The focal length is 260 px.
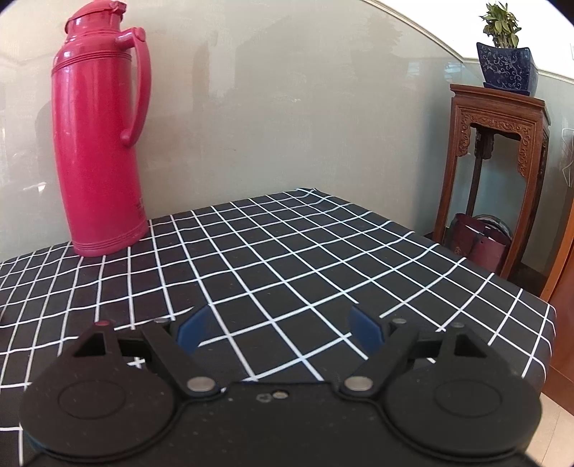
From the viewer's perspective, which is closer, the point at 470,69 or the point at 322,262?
the point at 322,262

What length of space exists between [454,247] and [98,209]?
88.8 centimetres

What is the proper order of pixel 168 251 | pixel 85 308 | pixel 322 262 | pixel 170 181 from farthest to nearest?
pixel 170 181, pixel 168 251, pixel 322 262, pixel 85 308

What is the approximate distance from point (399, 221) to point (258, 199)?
543 mm

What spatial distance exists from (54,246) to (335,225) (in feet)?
1.543

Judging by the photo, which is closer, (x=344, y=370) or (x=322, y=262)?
(x=344, y=370)

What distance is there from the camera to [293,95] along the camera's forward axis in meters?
0.495

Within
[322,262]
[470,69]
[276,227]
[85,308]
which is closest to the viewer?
[85,308]

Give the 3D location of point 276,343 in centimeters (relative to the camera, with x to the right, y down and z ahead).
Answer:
(-0.4, 7.5, 19.2)

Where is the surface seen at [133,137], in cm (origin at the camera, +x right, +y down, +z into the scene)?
(-19.2, -14.0, 28.9)

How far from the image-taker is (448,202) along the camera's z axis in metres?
0.720

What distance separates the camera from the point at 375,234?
36.3 cm

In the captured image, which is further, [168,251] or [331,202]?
[331,202]

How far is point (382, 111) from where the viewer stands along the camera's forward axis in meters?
0.628

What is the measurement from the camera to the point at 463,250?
2.211ft

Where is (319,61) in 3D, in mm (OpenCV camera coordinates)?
(84, -404, 487)

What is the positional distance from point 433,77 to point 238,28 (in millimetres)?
707

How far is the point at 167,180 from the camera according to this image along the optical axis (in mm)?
439

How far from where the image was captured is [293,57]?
458 mm

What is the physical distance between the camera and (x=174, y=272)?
281 mm

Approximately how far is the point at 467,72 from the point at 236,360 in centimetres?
137.0

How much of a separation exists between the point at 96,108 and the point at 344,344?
1.238 feet

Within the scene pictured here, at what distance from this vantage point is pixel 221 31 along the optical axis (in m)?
0.367
